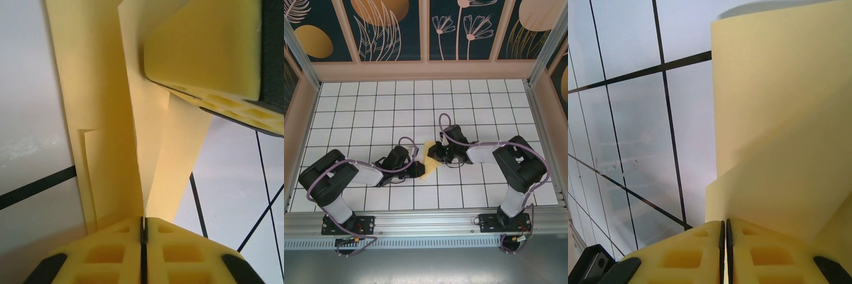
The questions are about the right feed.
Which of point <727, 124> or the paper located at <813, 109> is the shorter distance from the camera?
The paper located at <813, 109>.
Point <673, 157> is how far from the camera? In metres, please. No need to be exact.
0.15 metres.
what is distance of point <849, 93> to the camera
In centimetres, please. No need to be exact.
7 centimetres.
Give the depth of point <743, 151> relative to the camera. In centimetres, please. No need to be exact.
10 centimetres.
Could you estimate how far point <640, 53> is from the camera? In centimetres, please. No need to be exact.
16 centimetres.
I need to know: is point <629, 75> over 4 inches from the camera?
Yes.
